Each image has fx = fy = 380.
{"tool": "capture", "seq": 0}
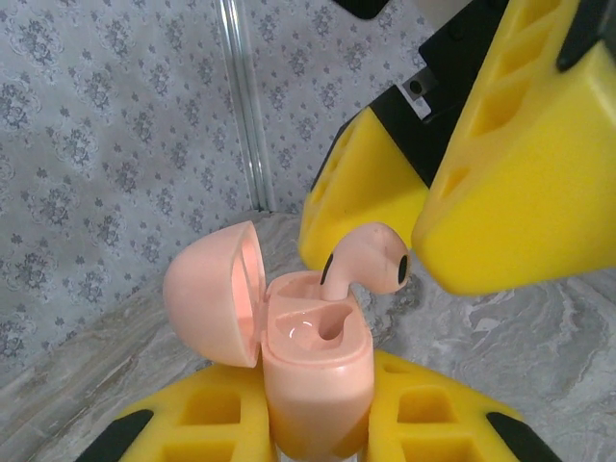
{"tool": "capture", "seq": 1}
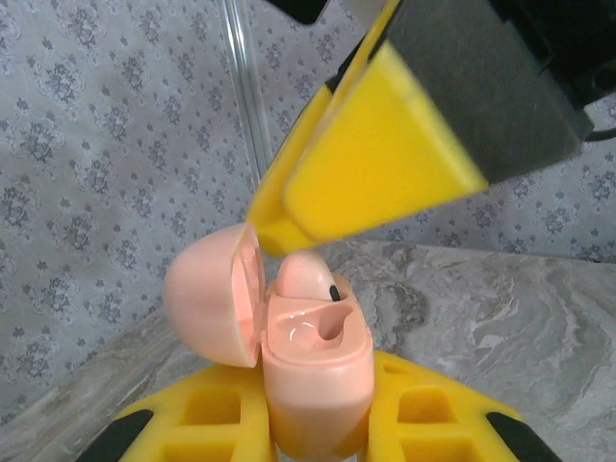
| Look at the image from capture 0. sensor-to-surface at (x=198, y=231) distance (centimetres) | 74.6 |
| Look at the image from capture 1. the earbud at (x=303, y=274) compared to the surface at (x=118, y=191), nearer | earbud at (x=303, y=274) |
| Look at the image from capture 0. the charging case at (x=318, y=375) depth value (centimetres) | 6.0 |
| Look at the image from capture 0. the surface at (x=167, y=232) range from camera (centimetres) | 67.5 |
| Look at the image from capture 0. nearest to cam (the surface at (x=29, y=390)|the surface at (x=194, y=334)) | surface at (x=194, y=334) |
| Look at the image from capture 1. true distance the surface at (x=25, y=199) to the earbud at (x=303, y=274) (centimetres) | 53.2 |
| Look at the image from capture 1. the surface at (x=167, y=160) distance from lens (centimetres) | 66.3 |
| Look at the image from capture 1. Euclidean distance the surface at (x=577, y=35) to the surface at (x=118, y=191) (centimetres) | 61.3 |
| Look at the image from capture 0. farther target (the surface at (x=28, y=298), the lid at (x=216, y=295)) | surface at (x=28, y=298) |
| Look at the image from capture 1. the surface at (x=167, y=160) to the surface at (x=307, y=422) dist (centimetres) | 67.1 |
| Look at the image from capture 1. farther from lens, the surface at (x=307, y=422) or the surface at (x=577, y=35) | surface at (x=577, y=35) |
